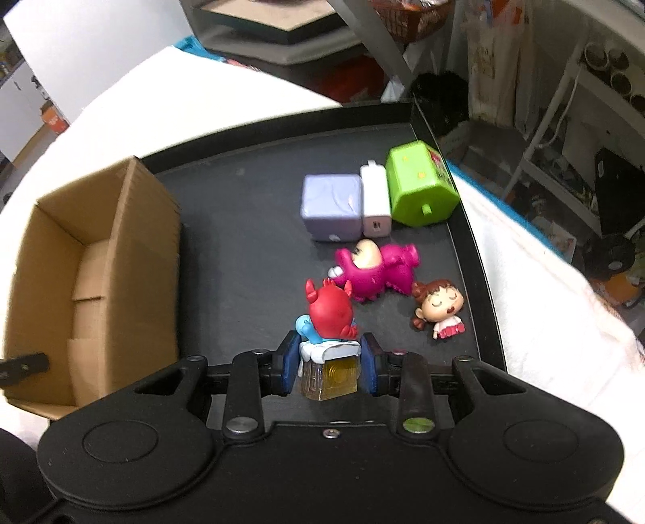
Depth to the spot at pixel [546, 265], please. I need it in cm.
Depth: 20.8 centimeters.
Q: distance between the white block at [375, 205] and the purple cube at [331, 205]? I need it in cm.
approx 3.3 centimeters
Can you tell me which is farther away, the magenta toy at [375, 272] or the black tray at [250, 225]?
Farther: the black tray
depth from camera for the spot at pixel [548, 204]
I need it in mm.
The depth is 593 millimeters.
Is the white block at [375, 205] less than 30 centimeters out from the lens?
Yes.
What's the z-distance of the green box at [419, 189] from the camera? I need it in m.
The camera is 0.203 meters from the green box at [419, 189].
